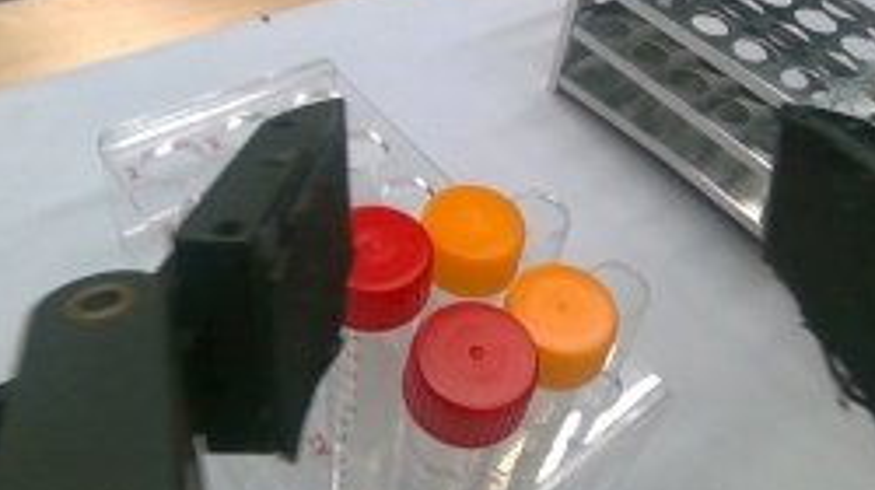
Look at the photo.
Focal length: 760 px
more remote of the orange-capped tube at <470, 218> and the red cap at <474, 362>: orange-capped tube
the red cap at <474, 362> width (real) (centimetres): 1.9
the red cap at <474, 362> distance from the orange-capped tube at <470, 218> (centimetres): 3.5
